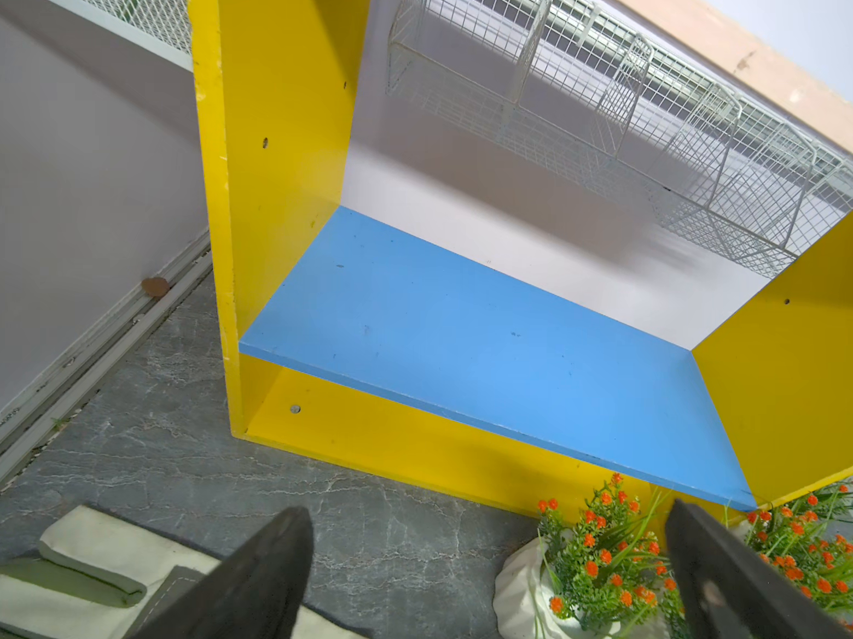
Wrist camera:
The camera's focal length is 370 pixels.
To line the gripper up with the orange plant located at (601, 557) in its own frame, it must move 0.172 metres down.
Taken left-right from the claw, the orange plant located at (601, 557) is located 0.086 metres to the right.
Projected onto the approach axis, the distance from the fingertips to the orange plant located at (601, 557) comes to 0.099 metres.
